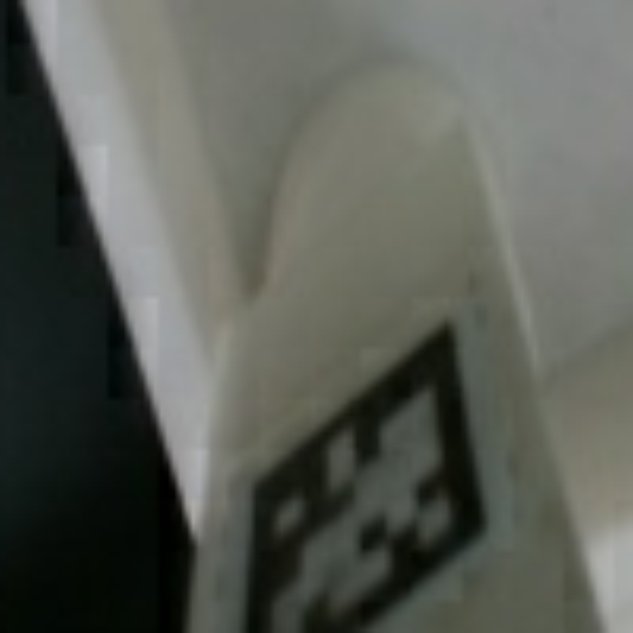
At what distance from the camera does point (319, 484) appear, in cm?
9.0 centimetres

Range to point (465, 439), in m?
0.081 metres

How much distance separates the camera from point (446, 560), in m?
0.074 metres

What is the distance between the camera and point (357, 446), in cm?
8.9 centimetres

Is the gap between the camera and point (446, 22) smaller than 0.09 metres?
No

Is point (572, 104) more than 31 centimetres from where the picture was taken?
No

